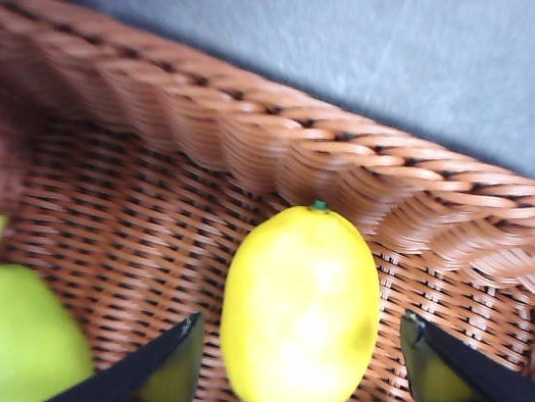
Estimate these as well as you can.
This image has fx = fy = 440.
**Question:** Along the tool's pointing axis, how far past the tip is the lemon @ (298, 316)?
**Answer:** About 8 mm.

